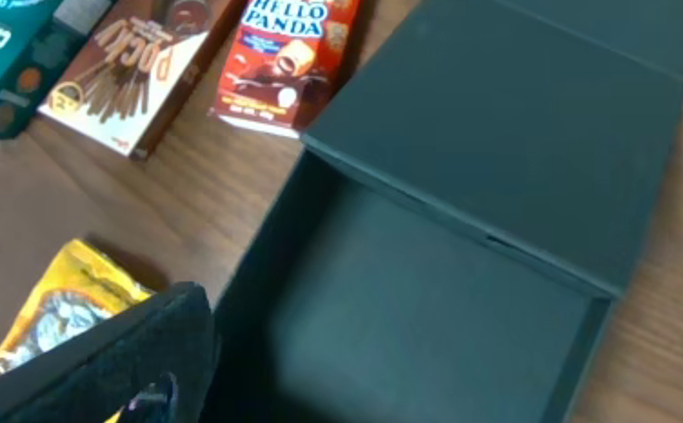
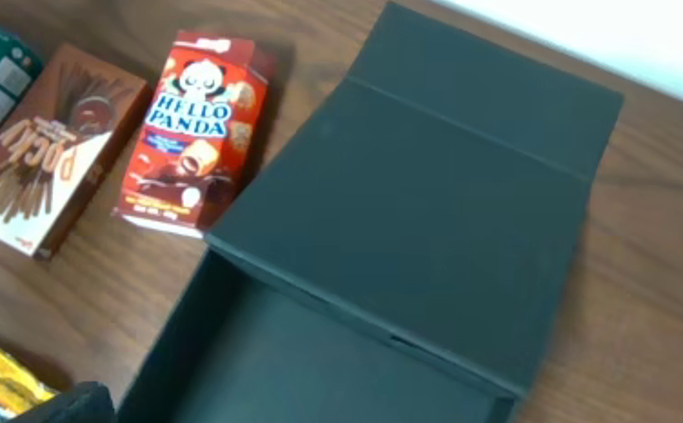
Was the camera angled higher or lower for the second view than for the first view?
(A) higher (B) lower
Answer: A
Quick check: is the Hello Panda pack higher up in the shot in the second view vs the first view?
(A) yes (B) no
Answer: B
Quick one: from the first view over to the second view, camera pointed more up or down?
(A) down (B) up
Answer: B
